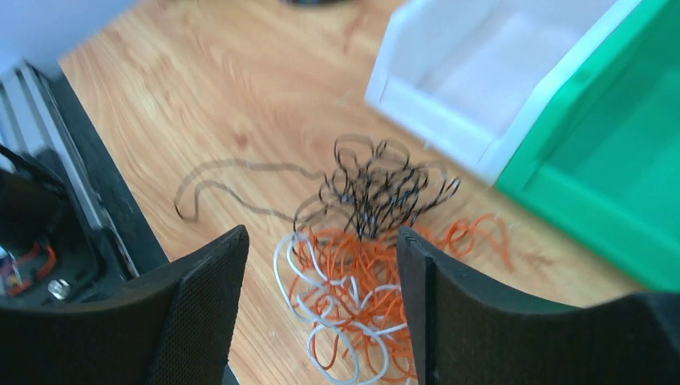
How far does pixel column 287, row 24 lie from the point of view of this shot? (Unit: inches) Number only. 15.4
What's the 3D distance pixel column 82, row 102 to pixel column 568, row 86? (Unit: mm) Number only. 507
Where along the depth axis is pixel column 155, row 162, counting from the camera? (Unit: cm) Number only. 34.8
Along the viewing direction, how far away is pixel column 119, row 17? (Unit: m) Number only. 0.491
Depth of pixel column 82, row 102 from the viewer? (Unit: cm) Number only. 42.5
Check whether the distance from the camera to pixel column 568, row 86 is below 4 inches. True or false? False.
